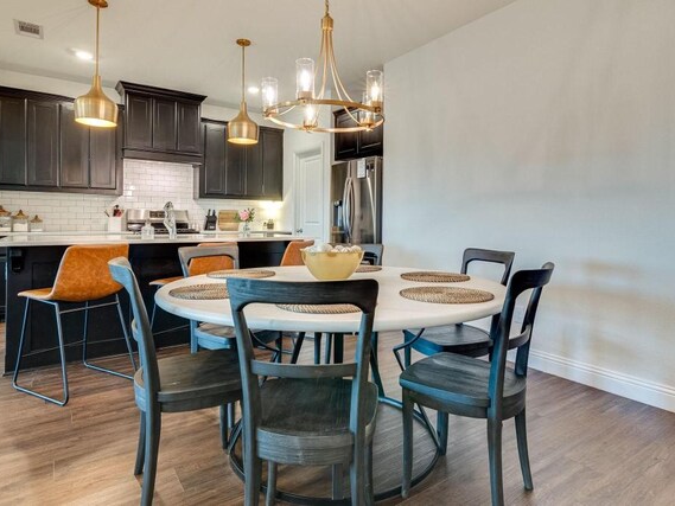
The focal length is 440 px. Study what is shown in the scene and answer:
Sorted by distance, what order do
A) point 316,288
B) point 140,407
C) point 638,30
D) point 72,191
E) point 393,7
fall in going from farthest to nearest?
point 72,191, point 393,7, point 638,30, point 140,407, point 316,288

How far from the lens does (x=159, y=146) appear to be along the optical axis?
17.7ft

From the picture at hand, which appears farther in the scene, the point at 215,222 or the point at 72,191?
the point at 215,222

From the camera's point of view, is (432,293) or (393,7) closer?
(432,293)

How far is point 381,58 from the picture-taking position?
426 centimetres

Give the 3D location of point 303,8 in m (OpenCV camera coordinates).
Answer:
(-0.26, -1.84, 3.31)

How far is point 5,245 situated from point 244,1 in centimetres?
230

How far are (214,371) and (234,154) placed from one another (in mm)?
5027

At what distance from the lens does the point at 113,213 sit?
5.48m

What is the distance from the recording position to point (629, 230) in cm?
254

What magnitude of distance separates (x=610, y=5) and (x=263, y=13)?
2.39m

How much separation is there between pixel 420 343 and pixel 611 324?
144cm

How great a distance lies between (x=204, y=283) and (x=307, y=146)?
4.24 metres

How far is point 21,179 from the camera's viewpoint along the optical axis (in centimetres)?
477

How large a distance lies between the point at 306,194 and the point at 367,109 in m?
3.72

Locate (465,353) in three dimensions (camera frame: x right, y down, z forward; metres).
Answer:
(0.59, 0.46, 1.97)

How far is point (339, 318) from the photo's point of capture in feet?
4.07

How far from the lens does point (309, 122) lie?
8.37 feet

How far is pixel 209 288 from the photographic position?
1744 millimetres

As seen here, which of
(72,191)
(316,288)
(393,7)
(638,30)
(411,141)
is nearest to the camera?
(316,288)

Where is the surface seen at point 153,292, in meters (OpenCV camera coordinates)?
(-1.39, 0.30, 3.37)

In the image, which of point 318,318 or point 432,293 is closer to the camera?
point 318,318

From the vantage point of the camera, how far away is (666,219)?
238 cm
